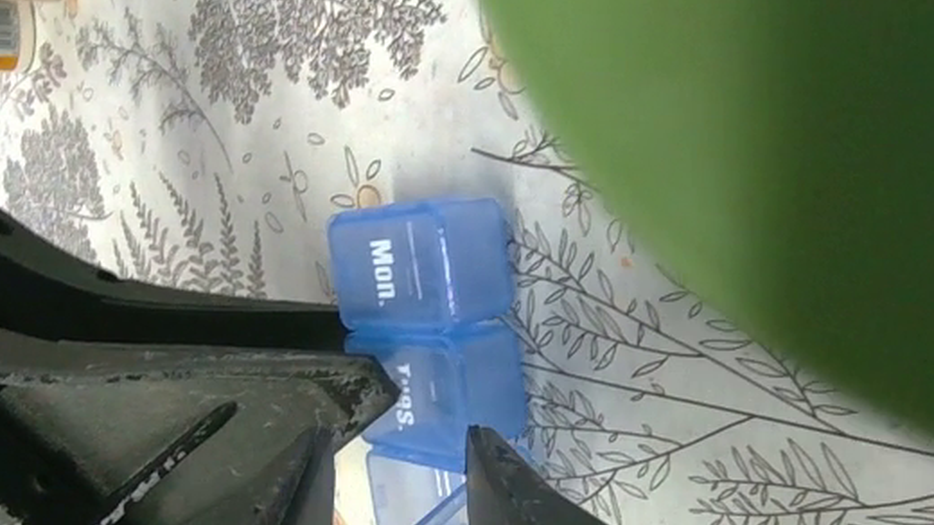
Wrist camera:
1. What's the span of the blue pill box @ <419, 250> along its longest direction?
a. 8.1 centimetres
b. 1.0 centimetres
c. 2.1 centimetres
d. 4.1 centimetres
d
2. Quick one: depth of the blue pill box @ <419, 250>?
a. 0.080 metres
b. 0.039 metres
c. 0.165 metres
c
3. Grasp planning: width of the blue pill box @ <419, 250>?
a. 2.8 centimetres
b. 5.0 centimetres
a
